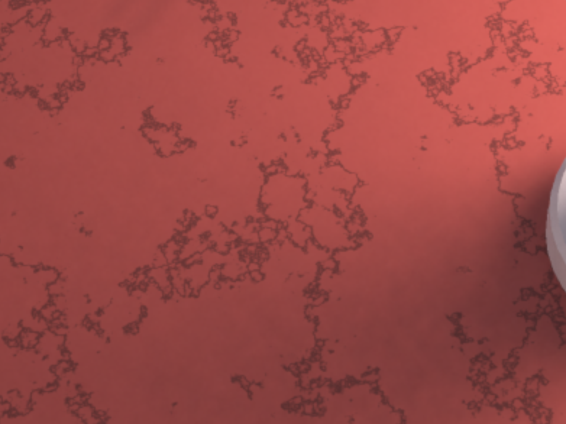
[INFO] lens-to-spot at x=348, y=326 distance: 70.9 centimeters.
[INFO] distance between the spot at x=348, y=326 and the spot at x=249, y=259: 7.2 centimeters.
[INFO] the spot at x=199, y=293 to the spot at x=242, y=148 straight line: 9.9 centimeters.
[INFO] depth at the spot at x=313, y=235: 74.0 centimeters.
